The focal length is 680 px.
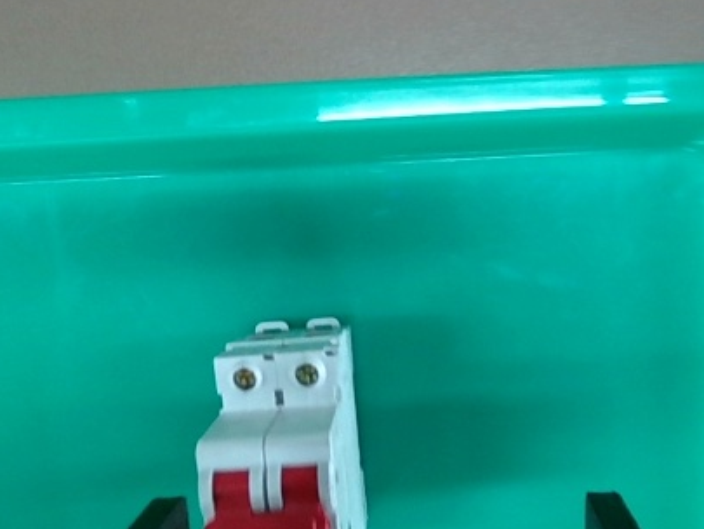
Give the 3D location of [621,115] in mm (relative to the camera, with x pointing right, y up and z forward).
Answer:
(80, 44, 192)

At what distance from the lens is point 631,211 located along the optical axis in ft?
0.726

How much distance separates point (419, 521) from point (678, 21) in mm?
197

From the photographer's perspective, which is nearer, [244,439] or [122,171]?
[244,439]

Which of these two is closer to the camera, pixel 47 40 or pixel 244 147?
pixel 244 147

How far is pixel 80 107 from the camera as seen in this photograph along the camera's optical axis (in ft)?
0.674

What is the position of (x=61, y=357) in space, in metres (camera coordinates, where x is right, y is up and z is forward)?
(-0.101, -0.033, 0.248)

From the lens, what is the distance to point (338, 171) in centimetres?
23.0

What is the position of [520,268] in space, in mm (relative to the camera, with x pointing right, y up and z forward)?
(58, -2, 228)

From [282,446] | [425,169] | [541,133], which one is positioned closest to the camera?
[282,446]

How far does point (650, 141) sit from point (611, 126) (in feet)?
0.075

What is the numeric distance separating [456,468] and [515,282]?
71mm

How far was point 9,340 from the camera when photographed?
249 mm

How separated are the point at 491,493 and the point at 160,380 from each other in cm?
12.5

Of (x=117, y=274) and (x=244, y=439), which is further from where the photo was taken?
(x=117, y=274)

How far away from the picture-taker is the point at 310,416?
190 millimetres

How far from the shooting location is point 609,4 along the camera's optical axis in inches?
8.49

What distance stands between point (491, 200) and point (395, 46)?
0.200 ft

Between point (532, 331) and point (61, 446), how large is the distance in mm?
173

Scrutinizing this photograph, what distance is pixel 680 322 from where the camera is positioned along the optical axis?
225 millimetres

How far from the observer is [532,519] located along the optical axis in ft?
0.787

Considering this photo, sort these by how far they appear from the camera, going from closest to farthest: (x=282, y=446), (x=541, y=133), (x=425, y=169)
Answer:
(x=282, y=446) < (x=541, y=133) < (x=425, y=169)

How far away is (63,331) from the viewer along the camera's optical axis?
24.7 cm
